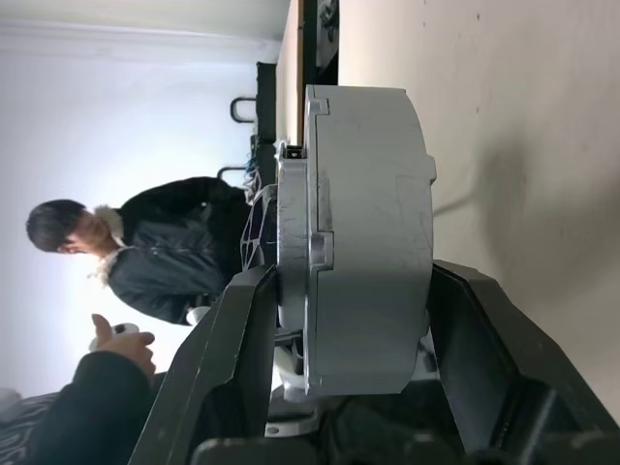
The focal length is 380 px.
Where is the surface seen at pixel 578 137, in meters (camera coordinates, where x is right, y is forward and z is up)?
(0.111, 0.154, 0.040)

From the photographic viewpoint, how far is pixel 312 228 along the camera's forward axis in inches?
3.34

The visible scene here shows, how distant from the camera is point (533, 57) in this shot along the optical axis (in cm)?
17.8

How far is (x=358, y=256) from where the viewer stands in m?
0.085

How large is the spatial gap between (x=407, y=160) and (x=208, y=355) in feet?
0.206

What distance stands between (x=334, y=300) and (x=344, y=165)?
3.2cm

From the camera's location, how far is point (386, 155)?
0.304 feet

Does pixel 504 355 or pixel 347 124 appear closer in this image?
pixel 504 355

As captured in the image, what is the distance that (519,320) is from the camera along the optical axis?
70 millimetres

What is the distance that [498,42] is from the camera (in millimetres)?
203

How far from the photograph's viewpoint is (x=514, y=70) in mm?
190

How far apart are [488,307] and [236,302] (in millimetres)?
49

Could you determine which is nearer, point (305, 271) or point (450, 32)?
point (305, 271)

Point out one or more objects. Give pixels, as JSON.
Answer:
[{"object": "dark jacket", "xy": [164, 252]}]

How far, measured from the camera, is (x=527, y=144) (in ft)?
0.599

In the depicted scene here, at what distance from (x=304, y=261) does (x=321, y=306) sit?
0.012 m

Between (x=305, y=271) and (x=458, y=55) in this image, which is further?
(x=458, y=55)

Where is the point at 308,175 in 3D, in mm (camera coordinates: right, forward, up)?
(1, 90, 14)
